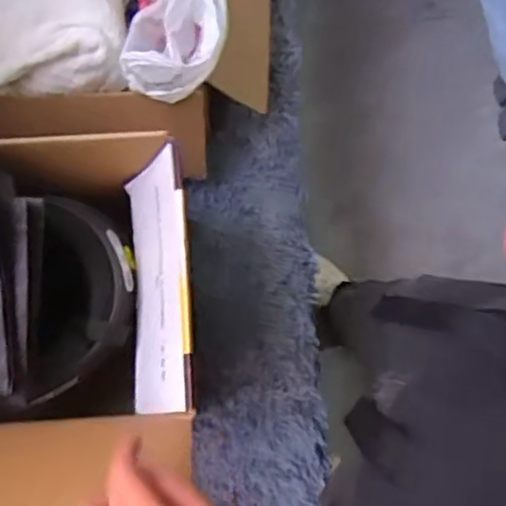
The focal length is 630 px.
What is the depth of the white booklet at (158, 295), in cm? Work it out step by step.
Edge pixels: (166, 142), (177, 413)
True size ≈ 27.9 cm
Size in the image = √((177 − 166)² + (413 − 142)²) = 271 px
Distance from the camera = focal length × true size / size in the image = 630 × 27.9 / 271 = 64.9 cm
